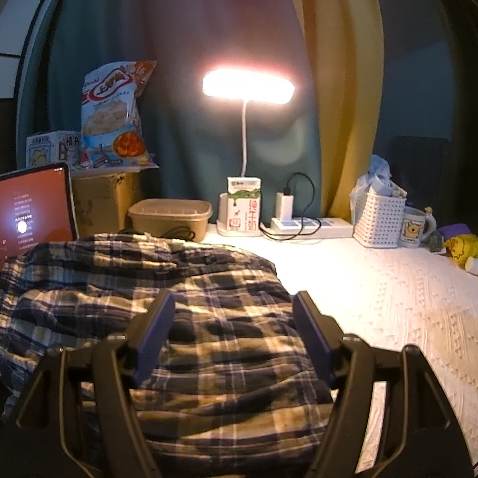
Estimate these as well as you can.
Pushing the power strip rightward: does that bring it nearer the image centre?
No

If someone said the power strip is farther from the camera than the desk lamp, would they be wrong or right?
Right

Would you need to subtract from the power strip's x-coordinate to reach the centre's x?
Yes

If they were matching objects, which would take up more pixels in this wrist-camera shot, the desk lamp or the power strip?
The desk lamp

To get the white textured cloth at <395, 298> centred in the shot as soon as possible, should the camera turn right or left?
Right

